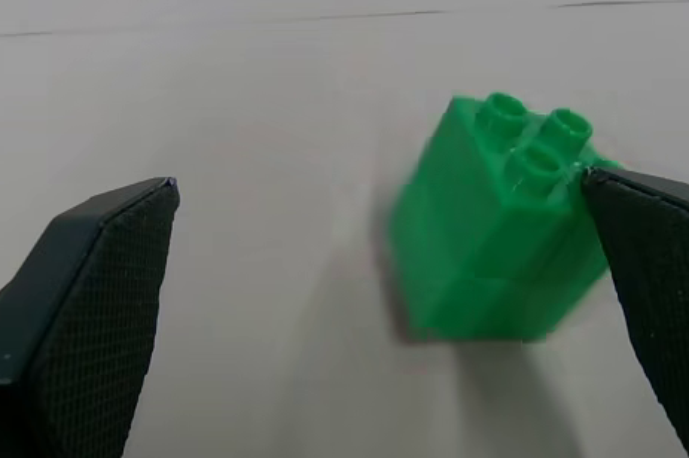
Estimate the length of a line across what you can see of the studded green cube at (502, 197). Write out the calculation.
Actual size ~ 5.1 cm
Endpoints: (490, 339), (511, 97)
Size in pixels = sqrt((511 - 490)**2 + (339 - 97)**2) = 243 px
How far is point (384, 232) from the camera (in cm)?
14.7
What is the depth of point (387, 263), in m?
0.140
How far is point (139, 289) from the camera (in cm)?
8.1
